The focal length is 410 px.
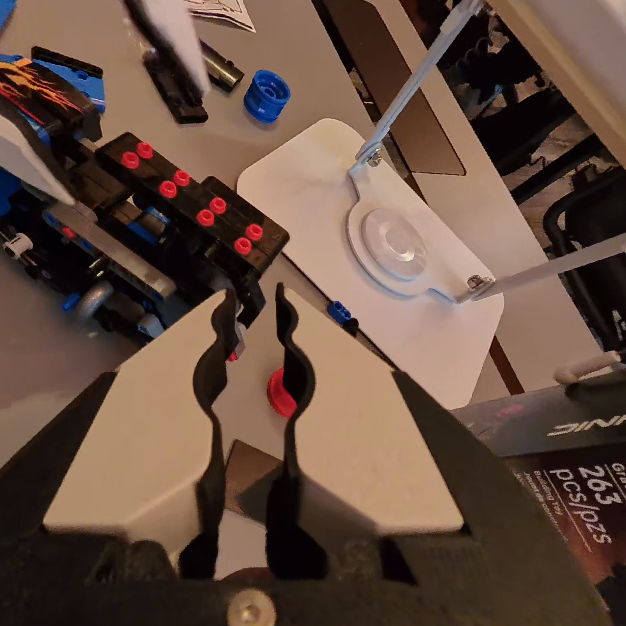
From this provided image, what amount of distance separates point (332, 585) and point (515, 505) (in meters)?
0.036

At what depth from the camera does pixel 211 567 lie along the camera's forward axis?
0.558 ft

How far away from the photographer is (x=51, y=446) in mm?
68

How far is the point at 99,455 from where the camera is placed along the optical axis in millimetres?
68

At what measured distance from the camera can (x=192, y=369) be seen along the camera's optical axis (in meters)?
0.090

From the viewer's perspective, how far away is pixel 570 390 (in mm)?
198

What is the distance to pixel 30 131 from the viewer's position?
109mm

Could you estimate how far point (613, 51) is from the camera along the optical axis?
0.588ft

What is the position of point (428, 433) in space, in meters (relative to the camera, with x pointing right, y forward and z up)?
(0.021, 0.082, -0.024)

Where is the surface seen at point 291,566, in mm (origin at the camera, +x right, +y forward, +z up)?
(-11, 185, -117)

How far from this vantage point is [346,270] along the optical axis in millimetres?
299

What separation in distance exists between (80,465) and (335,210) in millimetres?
280

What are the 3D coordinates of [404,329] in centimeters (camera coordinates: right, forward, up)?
(6.2, 30.6, -1.3)

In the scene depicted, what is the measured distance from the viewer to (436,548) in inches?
2.45
